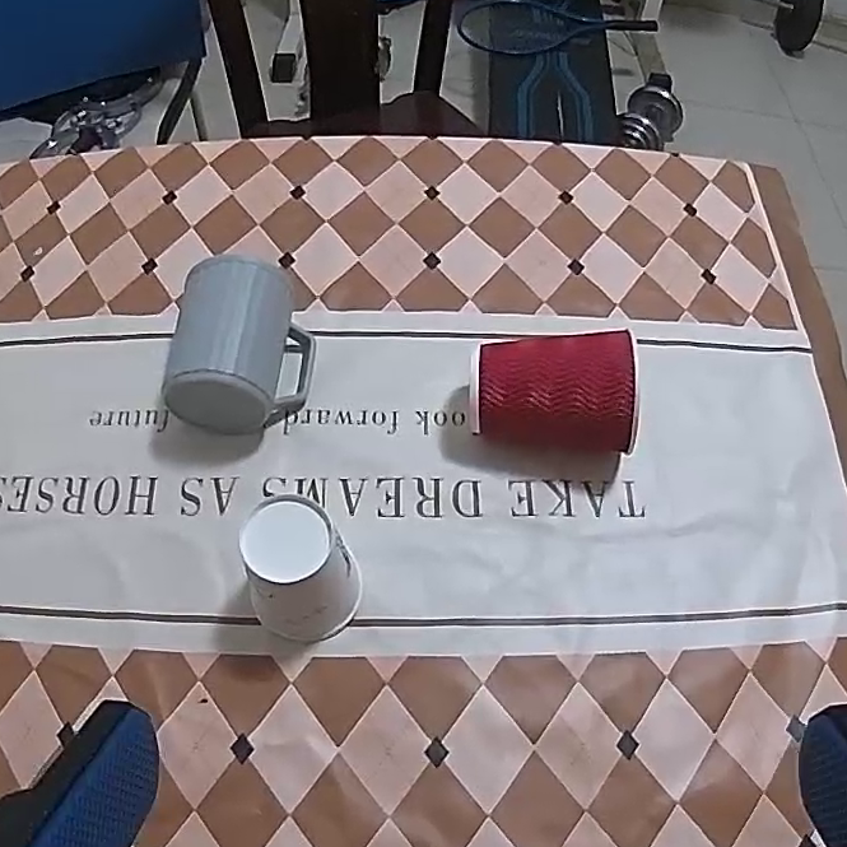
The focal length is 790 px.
To stop the red ribbed paper cup at (549, 389) from being pushed sideways into the grey mug, which side of the red ribbed paper cup at (549, 389) should a stopper go on, right or left, as the camera sees it? Answer in JSON. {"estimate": "left"}
To centre the white paper cup at (294, 555) in a zoomed-in view, which direction should the view window pan, left or right? Answer in JSON. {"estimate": "left"}
If you reflected this image in a mirror held along its side edge, would the reflection show the red ribbed paper cup at (549, 389) to the right or left of the grey mug? Answer in JSON. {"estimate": "left"}
If detections are sorted by top-left-origin y in ascending order, which comes first, the red ribbed paper cup at (549, 389) or the white paper cup at (294, 555)? Answer in JSON. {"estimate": "the red ribbed paper cup"}
